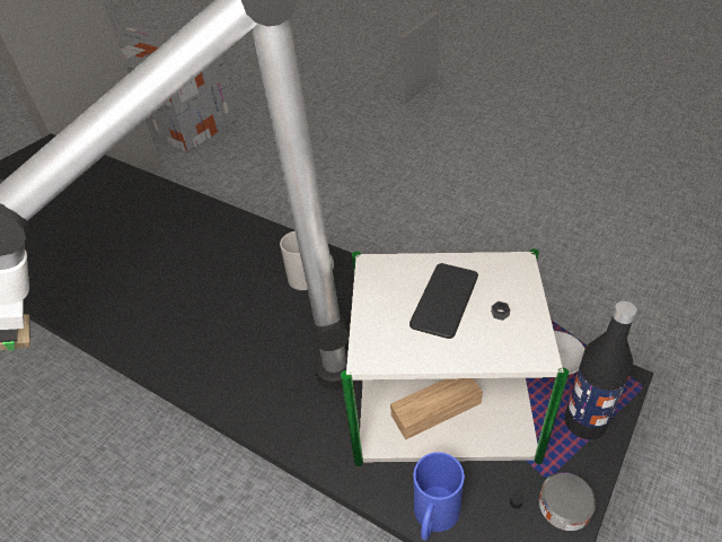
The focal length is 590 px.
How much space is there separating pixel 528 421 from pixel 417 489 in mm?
280

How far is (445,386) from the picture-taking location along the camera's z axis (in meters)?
1.058

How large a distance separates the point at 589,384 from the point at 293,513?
1.047 metres

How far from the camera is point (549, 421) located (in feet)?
2.942

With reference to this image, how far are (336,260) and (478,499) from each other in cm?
64.7

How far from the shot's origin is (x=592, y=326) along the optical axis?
2056 millimetres

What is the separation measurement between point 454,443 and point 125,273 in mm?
860

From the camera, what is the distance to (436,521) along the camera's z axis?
0.897 metres

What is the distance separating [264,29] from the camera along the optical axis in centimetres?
67.4

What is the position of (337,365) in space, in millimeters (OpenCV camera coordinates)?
(-42, 176, 1107)

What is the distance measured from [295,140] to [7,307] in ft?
1.388

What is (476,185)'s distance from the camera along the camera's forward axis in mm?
2709

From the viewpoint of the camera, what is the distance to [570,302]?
214.9cm

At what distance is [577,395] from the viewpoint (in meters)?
0.968

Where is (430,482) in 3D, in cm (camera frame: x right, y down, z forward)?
(11.4, 34.7, 96.0)

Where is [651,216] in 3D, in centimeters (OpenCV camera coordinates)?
(126.1, -23.7, 247.1)

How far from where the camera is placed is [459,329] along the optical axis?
892 millimetres

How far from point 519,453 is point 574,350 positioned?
26.3 cm
